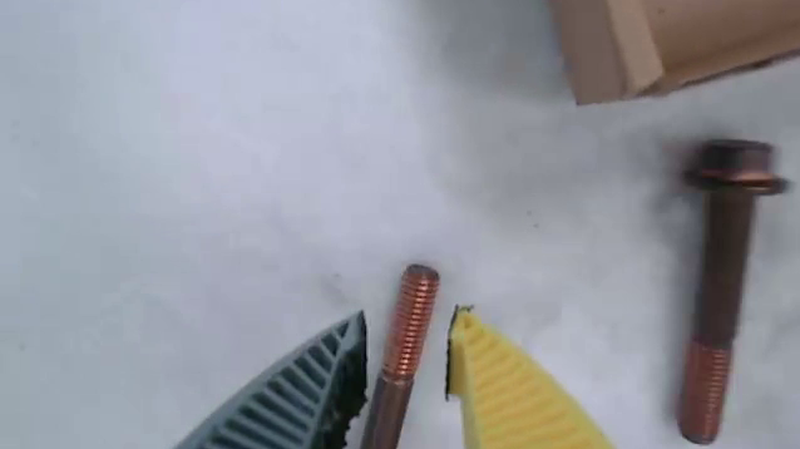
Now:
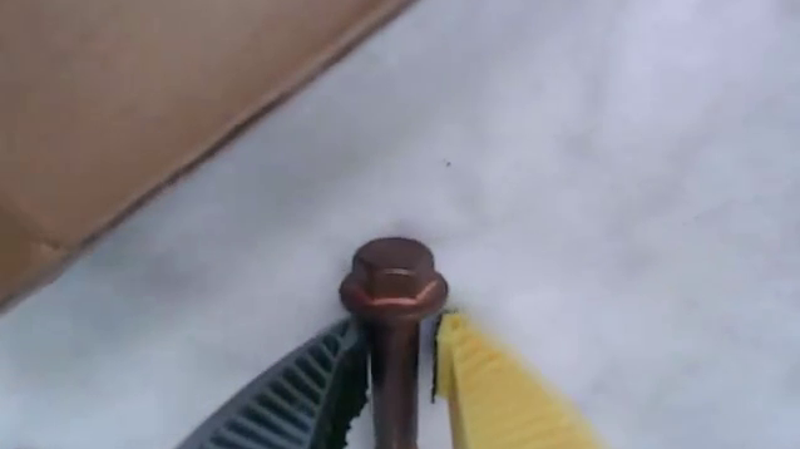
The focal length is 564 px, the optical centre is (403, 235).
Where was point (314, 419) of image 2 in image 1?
on the gripper
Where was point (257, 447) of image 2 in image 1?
on the gripper
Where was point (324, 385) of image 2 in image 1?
on the gripper
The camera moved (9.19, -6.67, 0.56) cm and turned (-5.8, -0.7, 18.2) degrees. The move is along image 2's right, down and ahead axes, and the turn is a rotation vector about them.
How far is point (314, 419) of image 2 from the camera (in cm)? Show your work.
Same point in image 1: it moves with the camera, so can't triangulate
Depth ≈ 9.5 cm
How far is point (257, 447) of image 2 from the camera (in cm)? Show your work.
Same point in image 1: it moves with the camera, so can't triangulate
Depth ≈ 9.0 cm
